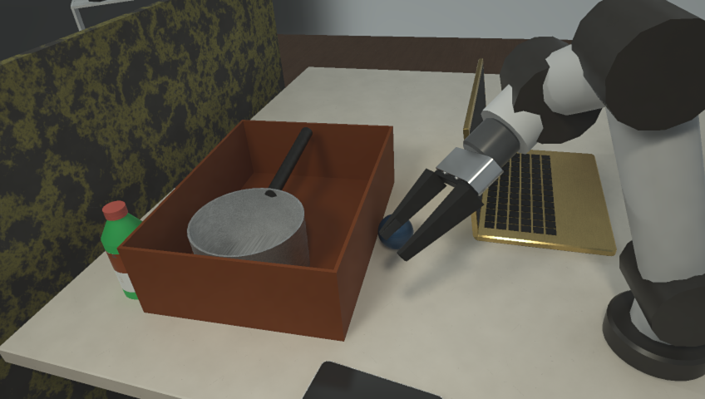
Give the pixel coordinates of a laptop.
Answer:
[541,197]

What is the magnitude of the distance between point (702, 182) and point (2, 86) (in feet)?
2.990

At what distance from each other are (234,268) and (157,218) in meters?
0.182

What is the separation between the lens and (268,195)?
79.7 cm

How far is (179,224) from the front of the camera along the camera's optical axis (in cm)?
78.1

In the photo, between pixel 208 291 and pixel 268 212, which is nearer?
pixel 208 291

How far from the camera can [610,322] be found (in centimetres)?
60.4

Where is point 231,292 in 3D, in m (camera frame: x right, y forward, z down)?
(-0.158, 0.646, 0.121)

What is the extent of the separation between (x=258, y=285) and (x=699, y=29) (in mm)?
514

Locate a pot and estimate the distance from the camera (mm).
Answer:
(256,220), 825 mm

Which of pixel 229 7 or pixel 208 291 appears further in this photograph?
pixel 229 7

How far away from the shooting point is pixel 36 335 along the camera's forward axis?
694 mm

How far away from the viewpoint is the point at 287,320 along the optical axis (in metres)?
0.651

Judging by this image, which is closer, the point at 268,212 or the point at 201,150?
the point at 268,212

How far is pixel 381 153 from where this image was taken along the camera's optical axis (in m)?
0.819

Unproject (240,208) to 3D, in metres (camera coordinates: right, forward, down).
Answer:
(-0.182, 0.806, 0.014)

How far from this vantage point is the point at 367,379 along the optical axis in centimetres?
58.8

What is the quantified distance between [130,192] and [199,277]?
1.568 ft

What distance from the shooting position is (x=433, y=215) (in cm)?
52.6
